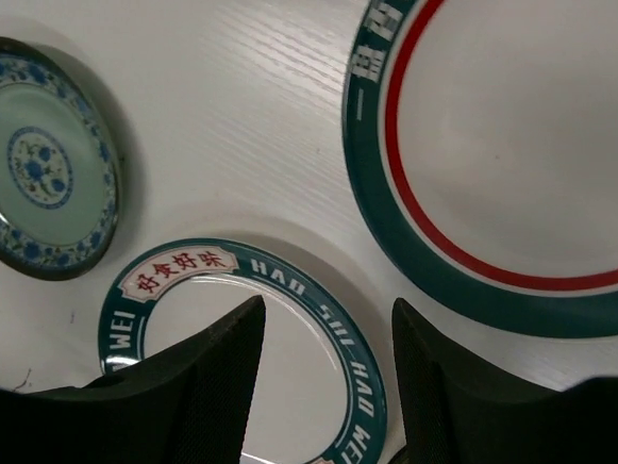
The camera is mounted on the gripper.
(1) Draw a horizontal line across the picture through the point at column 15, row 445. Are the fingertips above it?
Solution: Yes.
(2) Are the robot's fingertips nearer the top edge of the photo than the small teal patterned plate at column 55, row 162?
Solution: No.
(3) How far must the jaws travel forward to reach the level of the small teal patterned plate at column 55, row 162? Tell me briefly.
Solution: About 133mm, forward only.
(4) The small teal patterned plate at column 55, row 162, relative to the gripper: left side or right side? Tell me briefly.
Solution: Left, judging by the image.
